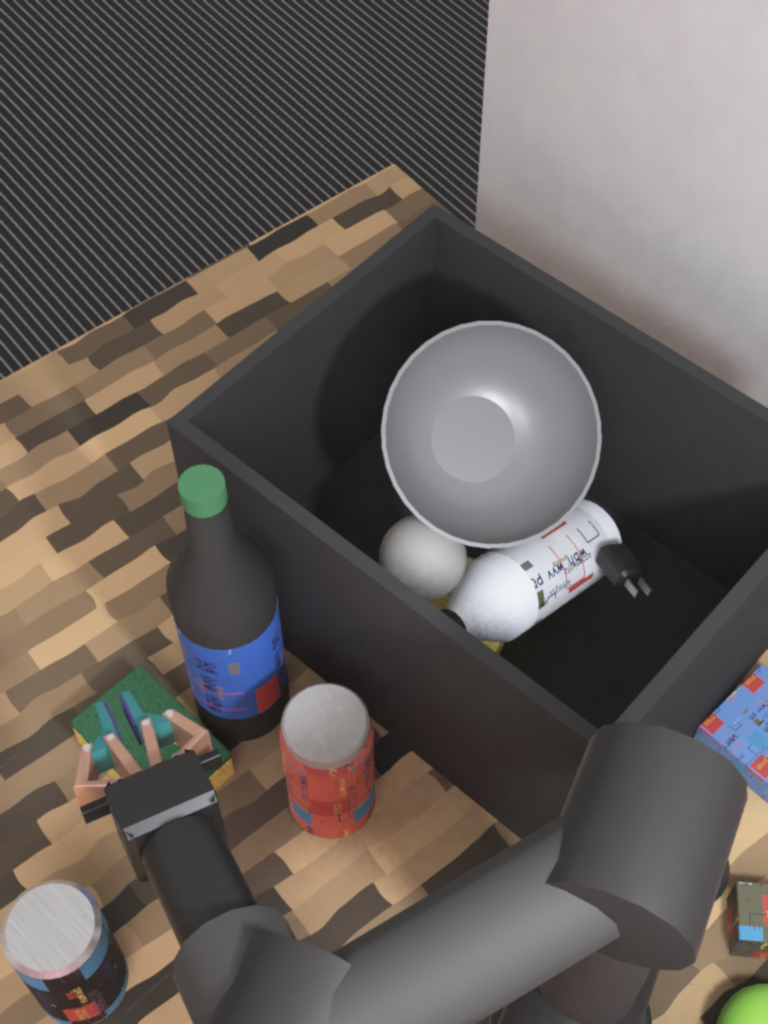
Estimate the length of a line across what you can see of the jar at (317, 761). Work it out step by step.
Actual size ~ 6.3 cm
Endpoints: (284, 764), (373, 757)
Size in the image = sqrt((373 - 284)**2 + (764 - 757)**2) = 89 px
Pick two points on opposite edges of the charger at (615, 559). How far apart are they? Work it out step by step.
Actual size ~ 4.1 cm
Endpoints: (603, 545), (637, 586)
Size in the image = sqrt((637 - 603)**2 + (586 - 545)**2) = 53 px
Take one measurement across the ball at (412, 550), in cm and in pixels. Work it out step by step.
Actual size ~ 6.5 cm
Endpoints: (386, 533), (458, 580)
Size in the image = sqrt((458 - 386)**2 + (580 - 533)**2) = 86 px
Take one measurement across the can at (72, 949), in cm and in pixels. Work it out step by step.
Actual size ~ 6.4 cm
Endpoints: (20, 976), (110, 930)
Size in the image = sqrt((110 - 20)**2 + (976 - 930)**2) = 101 px
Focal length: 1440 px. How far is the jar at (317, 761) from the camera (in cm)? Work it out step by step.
Distance = focal length * actual size / size in the image = 1440 * 6.3 / 89 = 101.9 cm
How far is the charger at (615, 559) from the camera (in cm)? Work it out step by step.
Distance = focal length * actual size / size in the image = 1440 * 4.1 / 53 = 111.4 cm
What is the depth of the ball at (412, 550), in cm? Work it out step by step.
Distance = focal length * actual size / size in the image = 1440 * 6.5 / 86 = 108.8 cm
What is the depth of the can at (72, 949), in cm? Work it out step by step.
Distance = focal length * actual size / size in the image = 1440 * 6.4 / 101 = 91.2 cm
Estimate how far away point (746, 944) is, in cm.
102.4
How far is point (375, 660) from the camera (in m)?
1.068
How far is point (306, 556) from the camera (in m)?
1.030
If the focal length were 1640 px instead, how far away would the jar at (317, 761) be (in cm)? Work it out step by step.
Distance = focal length * actual size / size in the image = 1640 * 6.3 / 89 = 116.1 cm
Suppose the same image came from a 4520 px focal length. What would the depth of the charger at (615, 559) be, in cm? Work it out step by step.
Distance = focal length * actual size / size in the image = 4520 * 4.1 / 53 = 349.7 cm
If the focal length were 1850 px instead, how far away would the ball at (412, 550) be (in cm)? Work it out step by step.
Distance = focal length * actual size / size in the image = 1850 * 6.5 / 86 = 139.8 cm
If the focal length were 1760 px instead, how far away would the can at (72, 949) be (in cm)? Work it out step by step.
Distance = focal length * actual size / size in the image = 1760 * 6.4 / 101 = 111.5 cm
